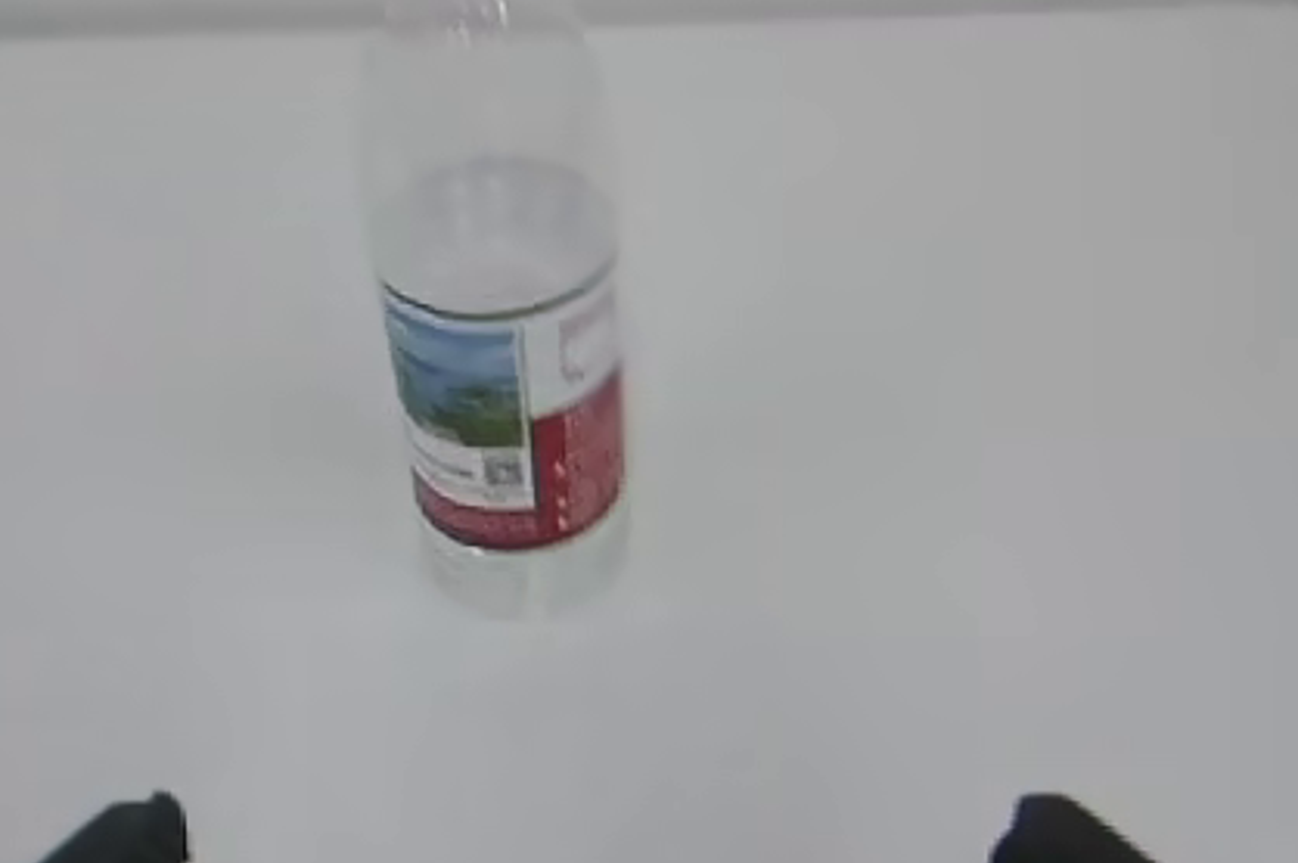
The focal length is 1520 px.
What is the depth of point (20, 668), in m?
0.413
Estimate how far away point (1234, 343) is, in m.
0.495
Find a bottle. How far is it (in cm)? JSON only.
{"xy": [482, 91], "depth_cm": 31.7}
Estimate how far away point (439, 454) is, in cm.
38.6
